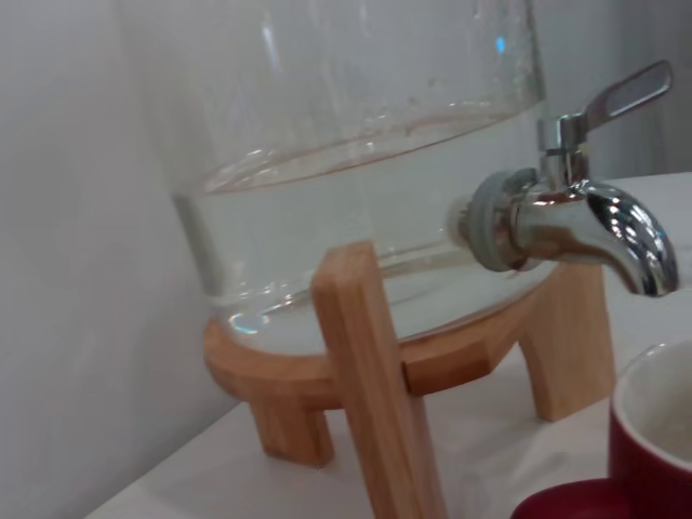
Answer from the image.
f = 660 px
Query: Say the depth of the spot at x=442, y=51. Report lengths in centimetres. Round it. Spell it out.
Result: twenty centimetres
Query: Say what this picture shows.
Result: A clear drink dispenser partly filled with clear liquid sits on a wooden stand, with a red mug near its shiny metal tap.
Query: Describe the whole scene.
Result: A transparent container holding clear liquid rests on a light brown wooden stand on a white surface. A shiny metal spout with a lever sticks out on the right, and a red mug with a pale interior is partly visible in the lower right corner. The background is plain and whitish, and the picture is a little blurry.
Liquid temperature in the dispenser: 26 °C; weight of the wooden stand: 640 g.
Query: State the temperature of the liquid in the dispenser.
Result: 26 °C
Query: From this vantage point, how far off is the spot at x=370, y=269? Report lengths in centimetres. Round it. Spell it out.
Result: eighteen centimetres
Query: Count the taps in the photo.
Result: There is one tap.
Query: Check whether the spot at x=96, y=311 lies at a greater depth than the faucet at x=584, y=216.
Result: yes
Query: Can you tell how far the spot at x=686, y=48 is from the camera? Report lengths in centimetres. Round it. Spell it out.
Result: one hundred five centimetres
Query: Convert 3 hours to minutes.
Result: 3 hours is 180 minutes.
